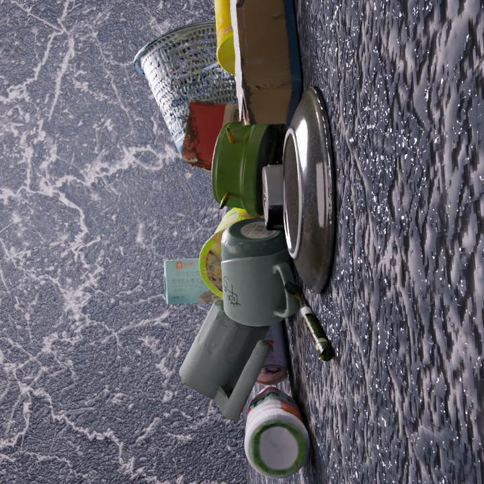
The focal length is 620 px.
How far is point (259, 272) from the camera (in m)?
0.68
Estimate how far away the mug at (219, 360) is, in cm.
76.5
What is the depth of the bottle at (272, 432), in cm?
72.1
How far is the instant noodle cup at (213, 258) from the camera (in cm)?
85.8
